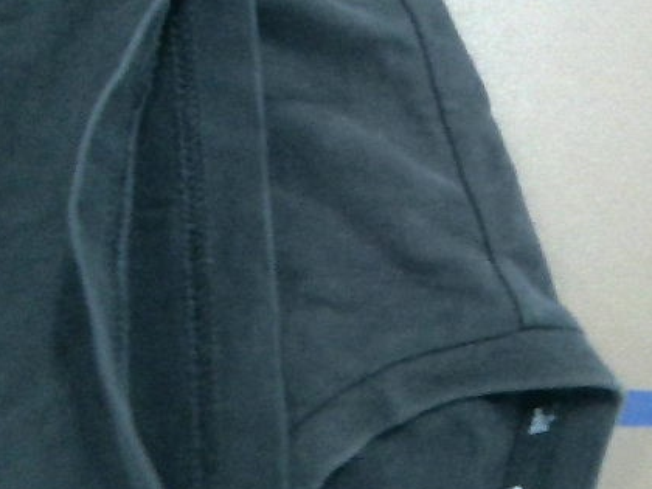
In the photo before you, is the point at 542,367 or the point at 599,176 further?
the point at 599,176

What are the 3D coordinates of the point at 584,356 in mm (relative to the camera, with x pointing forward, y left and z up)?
(172, -64, -28)

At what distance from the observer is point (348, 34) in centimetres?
18.8

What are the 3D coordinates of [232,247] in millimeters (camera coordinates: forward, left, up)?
(179, 23, -1)

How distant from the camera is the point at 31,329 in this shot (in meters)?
0.173

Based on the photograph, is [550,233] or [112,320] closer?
[112,320]

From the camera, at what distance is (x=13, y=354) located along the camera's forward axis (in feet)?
0.564

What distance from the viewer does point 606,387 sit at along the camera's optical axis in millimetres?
172

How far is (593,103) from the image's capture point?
0.674ft

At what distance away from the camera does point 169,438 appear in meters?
0.170

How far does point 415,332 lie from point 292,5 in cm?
9.0

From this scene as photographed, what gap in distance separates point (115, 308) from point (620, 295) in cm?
13.4

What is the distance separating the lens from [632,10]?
21.4cm

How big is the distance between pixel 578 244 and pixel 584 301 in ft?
0.053

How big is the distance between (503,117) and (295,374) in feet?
0.302

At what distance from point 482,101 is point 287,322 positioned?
75mm

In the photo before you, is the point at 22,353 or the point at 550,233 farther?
the point at 550,233

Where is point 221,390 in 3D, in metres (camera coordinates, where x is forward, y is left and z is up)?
(0.172, 0.025, -0.035)

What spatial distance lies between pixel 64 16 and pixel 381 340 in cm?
11.3

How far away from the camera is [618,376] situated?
19.1 cm

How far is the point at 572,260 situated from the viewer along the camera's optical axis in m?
0.196
